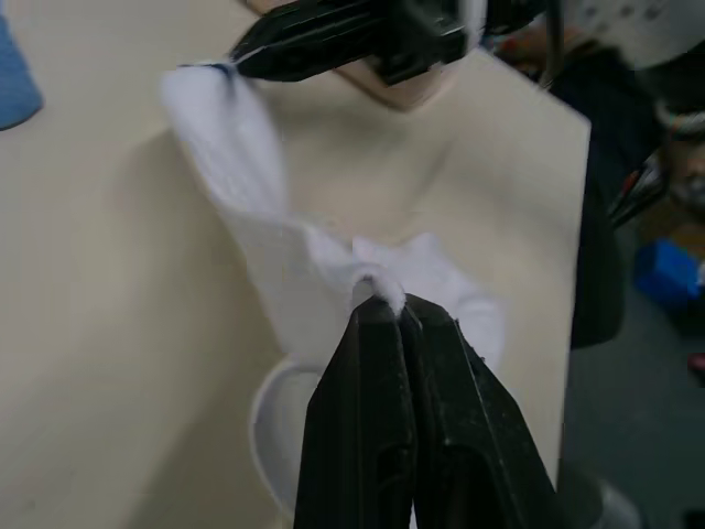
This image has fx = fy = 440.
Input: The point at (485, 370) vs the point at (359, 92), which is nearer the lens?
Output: The point at (485, 370).
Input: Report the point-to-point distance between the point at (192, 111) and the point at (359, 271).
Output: 109 millimetres.
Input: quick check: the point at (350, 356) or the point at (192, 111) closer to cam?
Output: The point at (350, 356).
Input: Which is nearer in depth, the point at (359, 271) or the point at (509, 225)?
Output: The point at (359, 271).
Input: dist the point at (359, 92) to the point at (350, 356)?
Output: 341 millimetres.
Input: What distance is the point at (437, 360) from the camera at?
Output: 68 millimetres.
